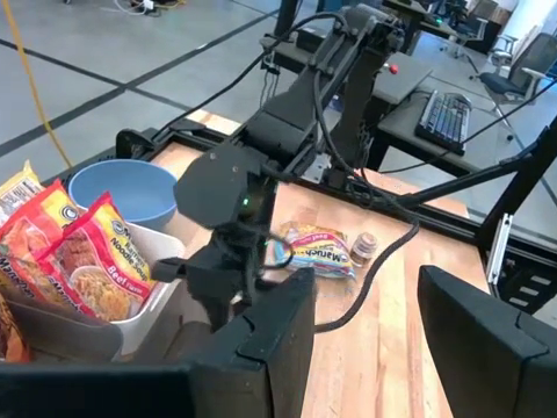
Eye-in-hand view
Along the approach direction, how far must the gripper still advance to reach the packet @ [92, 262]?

27.3cm

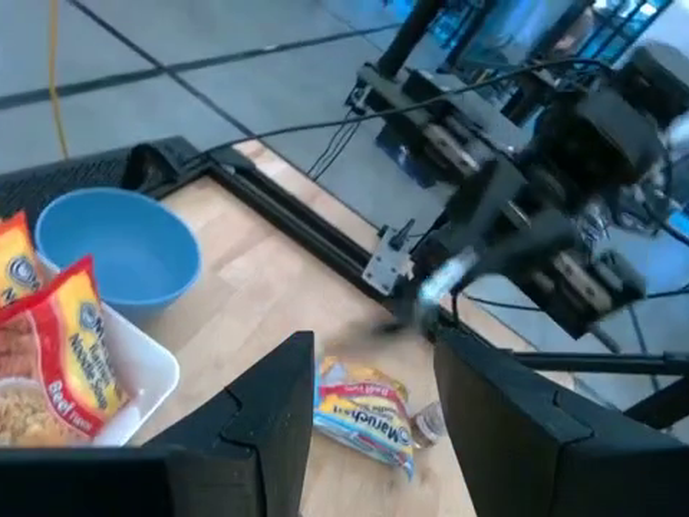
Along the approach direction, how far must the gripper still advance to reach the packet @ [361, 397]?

33.5cm

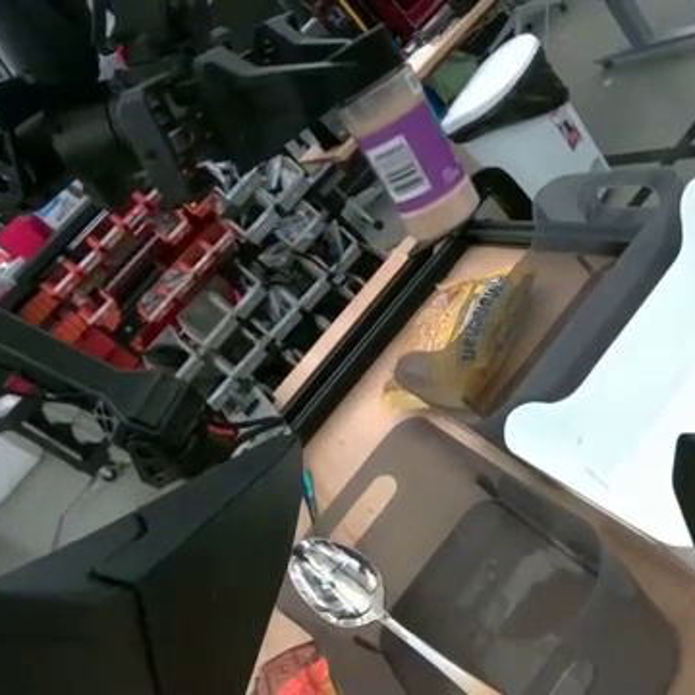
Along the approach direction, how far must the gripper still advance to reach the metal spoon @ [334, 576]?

19.3cm

